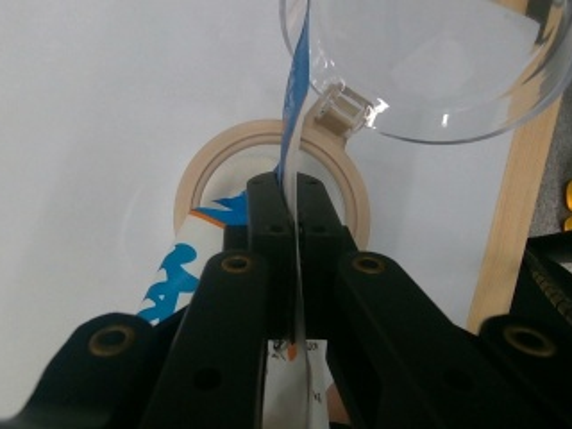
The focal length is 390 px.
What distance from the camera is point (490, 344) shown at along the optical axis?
0.202ft

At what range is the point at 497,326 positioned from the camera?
0.065m

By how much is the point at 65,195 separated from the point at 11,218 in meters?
0.034

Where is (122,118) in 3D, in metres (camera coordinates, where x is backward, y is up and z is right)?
(-0.234, 0.060, -0.102)

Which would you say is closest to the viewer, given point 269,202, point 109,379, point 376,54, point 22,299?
point 109,379

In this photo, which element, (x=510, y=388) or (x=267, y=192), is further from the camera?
(x=267, y=192)

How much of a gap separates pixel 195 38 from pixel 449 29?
180 mm

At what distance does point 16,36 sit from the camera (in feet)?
0.735

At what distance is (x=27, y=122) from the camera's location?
0.222 meters

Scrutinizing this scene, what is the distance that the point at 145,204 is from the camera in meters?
0.234

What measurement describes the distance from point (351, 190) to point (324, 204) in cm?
6.4

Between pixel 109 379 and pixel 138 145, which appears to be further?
pixel 138 145

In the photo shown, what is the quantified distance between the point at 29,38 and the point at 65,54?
0.023m

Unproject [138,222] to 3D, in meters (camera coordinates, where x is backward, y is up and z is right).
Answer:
(-0.232, -0.005, -0.091)

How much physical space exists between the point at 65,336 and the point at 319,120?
0.192 meters

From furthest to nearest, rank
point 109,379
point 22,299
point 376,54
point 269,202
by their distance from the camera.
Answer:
point 376,54, point 22,299, point 269,202, point 109,379

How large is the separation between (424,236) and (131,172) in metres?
0.197

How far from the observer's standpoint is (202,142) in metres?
0.244

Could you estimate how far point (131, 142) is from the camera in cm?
23.4

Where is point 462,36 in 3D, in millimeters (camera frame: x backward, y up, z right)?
(-286, 127, 125)

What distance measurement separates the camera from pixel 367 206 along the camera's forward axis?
0.164 meters

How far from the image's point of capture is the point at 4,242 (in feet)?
0.706

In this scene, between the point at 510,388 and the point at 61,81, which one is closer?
the point at 510,388
